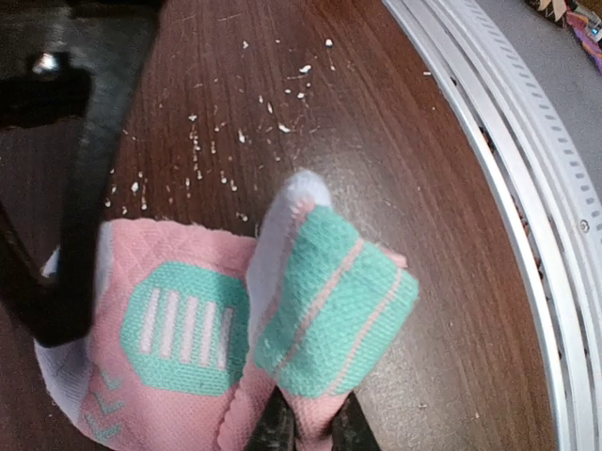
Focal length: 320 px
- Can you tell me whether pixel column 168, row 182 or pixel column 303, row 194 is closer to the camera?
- Pixel column 303, row 194 is the nearer one.
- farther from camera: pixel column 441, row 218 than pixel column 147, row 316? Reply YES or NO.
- YES
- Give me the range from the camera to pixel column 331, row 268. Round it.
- I'd say 7 centimeters.
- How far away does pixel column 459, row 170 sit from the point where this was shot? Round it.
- Close to 16 centimeters.
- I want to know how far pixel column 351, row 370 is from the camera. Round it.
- About 7 centimeters from the camera.
